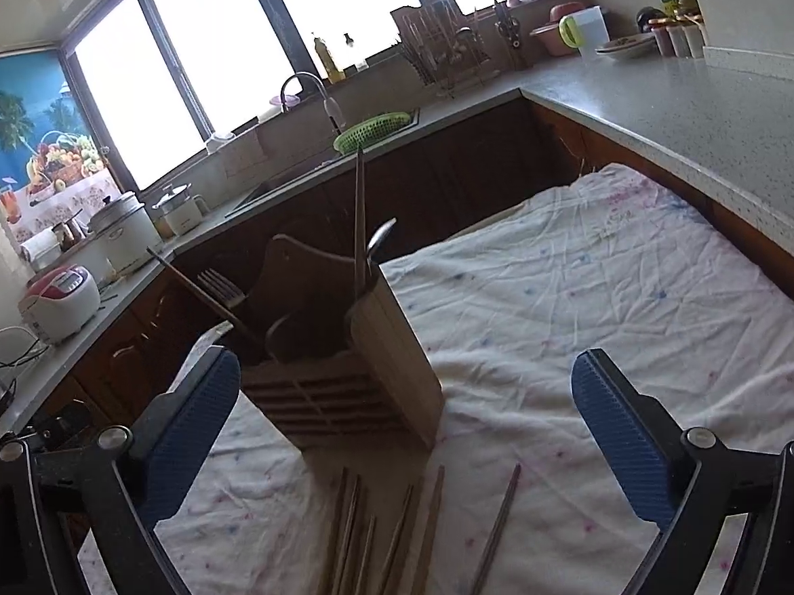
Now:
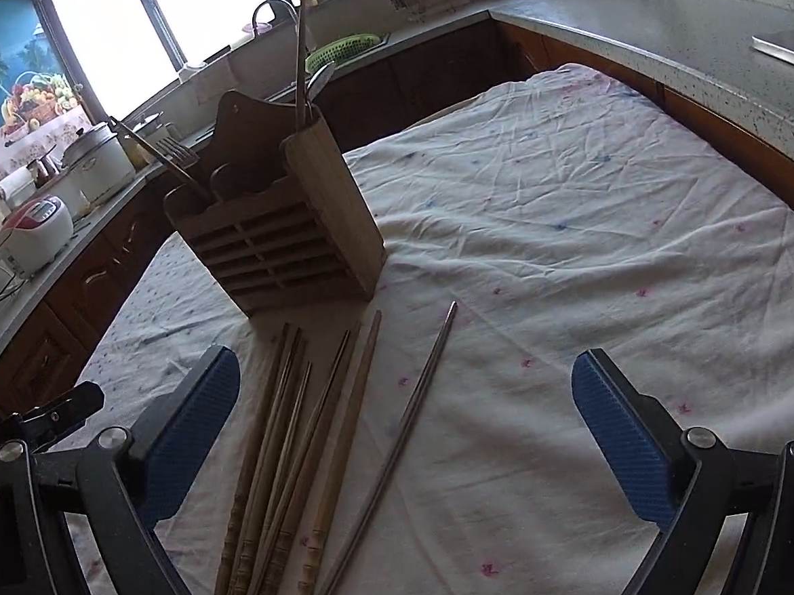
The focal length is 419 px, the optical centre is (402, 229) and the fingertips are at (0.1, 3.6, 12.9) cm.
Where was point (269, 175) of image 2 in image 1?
[330, 342]
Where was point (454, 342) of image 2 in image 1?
[518, 506]
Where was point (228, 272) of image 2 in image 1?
[282, 416]
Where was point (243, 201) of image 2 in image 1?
[303, 365]
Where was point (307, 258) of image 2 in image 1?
[368, 417]
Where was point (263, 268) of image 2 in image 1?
[321, 419]
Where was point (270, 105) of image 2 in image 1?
[325, 257]
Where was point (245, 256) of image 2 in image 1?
[302, 407]
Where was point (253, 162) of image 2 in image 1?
[302, 302]
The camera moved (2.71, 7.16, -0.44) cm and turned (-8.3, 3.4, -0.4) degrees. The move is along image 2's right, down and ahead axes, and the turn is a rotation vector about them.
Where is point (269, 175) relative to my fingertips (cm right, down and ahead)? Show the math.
Match in image 1: (330, 342)
Lens distortion: small
With the camera's turn undone = (330, 342) rotated by (8.3, -3.4, 0.4) degrees = (306, 279)
Parallax in y = 279 − 175 = 104 px
Pixels from centre = 279 − 229 = 50 px
Depth = (focal length × move down − pixels from centre × move ahead) ÷ parallax = (419 × 7.16 − 50 × (-0.44)) ÷ 104 = (3000.04 − (-22)) ÷ 104 = 3022.04 ÷ 104 = 29.1 cm
Right of the camera ≈ -9.6 cm
Down from the camera ≈ -3.9 cm
Offset = (right, down, depth) − fingertips = (-9.6, -3.9, 29.1) − (0.1, 3.6, 12.9) = (-9.7, -7.5, 16.2) cm
If I closed now, would that point be between the fingertips? no
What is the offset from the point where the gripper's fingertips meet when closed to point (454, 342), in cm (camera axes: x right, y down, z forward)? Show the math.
Match in image 1: (518, 506)
Lens distortion: too large to triangulate
Depth ≈ 24.0 cm
Right of the camera ≈ 3.1 cm
Down from the camera ≈ 6.7 cm
Offset = (right, down, depth) − fingertips = (3.1, 6.7, 24.0) − (0.1, 3.6, 12.9) = (3.0, 3.1, 11.1) cm
If I closed now, would that point be between the fingertips? no
